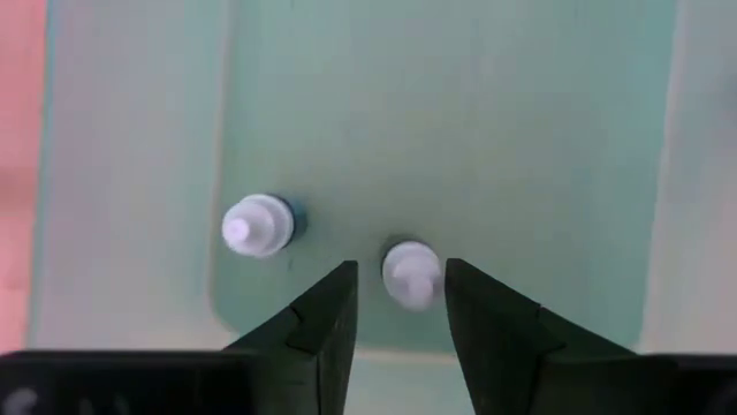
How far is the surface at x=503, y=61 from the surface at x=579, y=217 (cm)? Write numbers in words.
Seven centimetres

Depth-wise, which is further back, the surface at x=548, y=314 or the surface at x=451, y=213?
The surface at x=451, y=213

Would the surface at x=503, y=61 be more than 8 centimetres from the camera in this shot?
Yes

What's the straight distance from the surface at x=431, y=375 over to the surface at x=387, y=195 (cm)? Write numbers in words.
Seven centimetres

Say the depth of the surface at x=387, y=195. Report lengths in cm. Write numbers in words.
Fourteen centimetres

